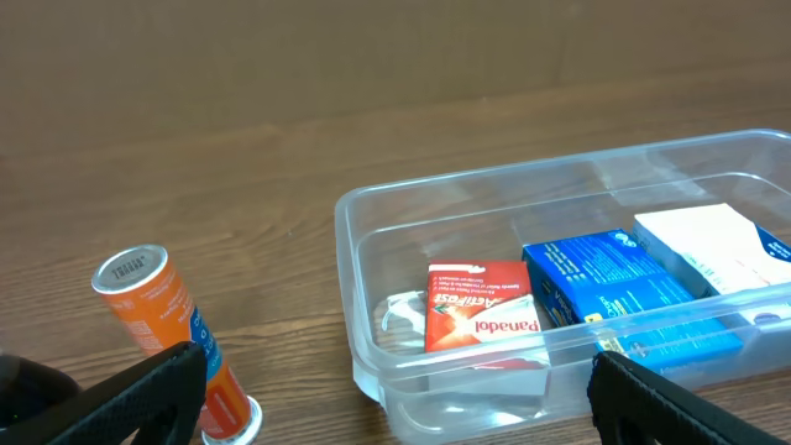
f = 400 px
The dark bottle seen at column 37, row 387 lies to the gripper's left.
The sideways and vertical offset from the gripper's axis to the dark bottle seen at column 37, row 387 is 17.2 cm left and 8.2 cm down.
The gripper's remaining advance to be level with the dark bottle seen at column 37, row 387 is 6.5 cm.
